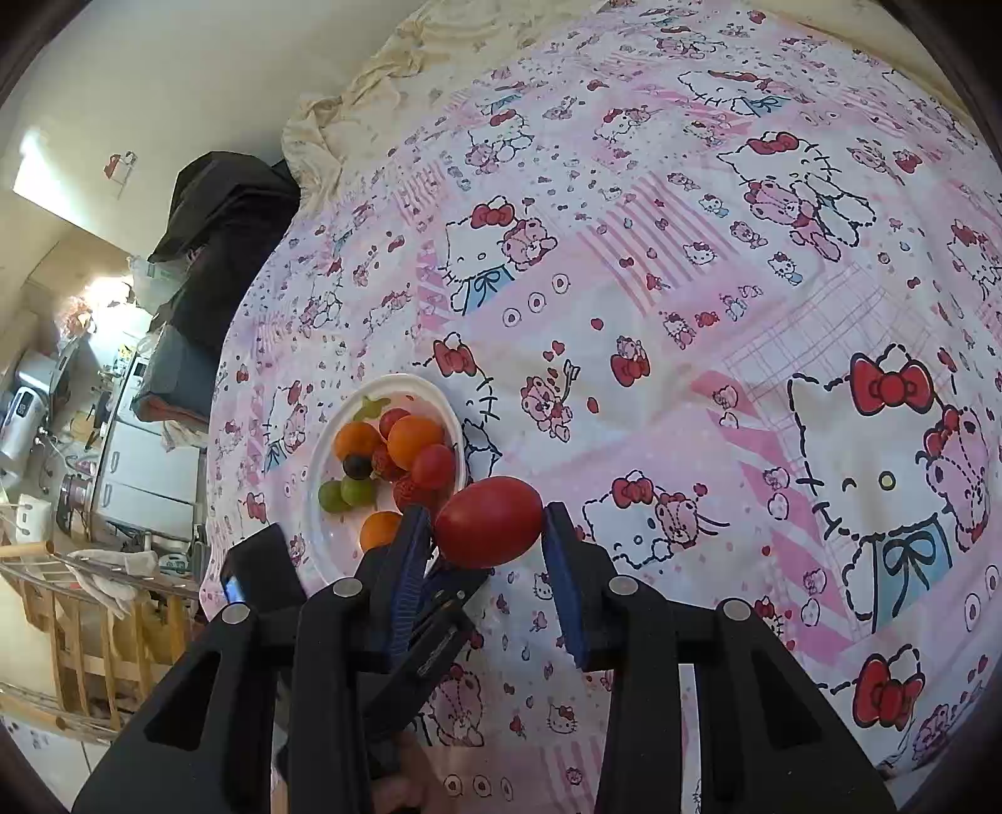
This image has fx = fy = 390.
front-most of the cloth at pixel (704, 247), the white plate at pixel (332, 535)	the cloth
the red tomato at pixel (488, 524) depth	11.3cm
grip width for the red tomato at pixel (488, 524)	3.6cm
